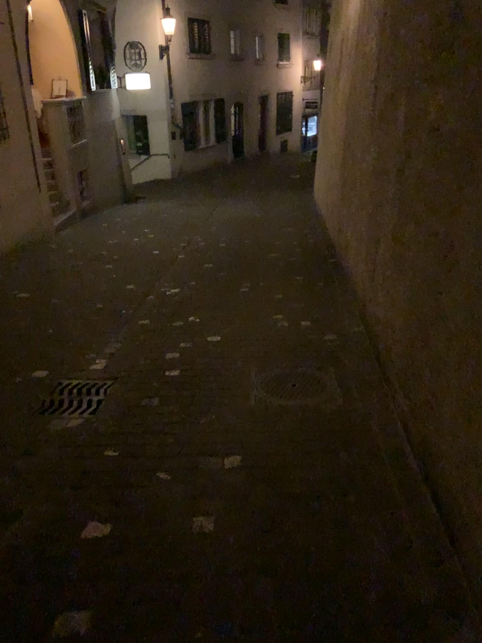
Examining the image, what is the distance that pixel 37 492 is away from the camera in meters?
2.30

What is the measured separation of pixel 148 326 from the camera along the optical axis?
4.37 metres

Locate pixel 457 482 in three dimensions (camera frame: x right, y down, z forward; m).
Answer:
(0.76, 0.58, 1.86)

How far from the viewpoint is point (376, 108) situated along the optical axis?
12.5 feet

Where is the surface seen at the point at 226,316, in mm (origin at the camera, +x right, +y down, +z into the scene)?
(-119, 17, 4512)

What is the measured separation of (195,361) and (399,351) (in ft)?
4.76

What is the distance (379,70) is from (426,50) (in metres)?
1.42

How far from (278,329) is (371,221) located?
1069 millimetres

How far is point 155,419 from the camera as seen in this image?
2.90 metres

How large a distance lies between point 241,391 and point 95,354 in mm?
1256

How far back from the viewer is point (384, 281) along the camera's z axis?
129 inches

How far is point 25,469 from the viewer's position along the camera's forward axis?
2.45m

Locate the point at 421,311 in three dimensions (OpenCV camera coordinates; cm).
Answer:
(78, -1, 230)

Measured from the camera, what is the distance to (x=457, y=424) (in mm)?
1890

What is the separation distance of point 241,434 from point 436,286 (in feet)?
3.96

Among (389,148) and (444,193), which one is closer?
(444,193)

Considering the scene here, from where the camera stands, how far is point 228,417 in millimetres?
2889

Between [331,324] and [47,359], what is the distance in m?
2.14

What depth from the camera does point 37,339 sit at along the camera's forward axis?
163 inches
